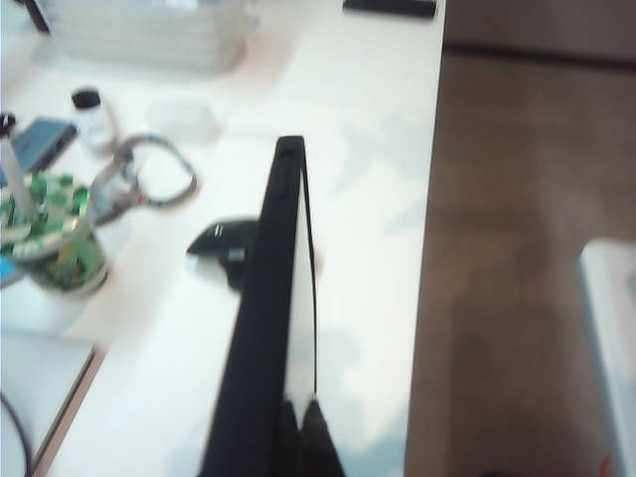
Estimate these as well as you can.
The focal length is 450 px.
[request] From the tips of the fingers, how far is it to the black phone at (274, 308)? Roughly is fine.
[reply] Estimated at 3 centimeters.
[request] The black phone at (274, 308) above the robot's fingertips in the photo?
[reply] Yes.
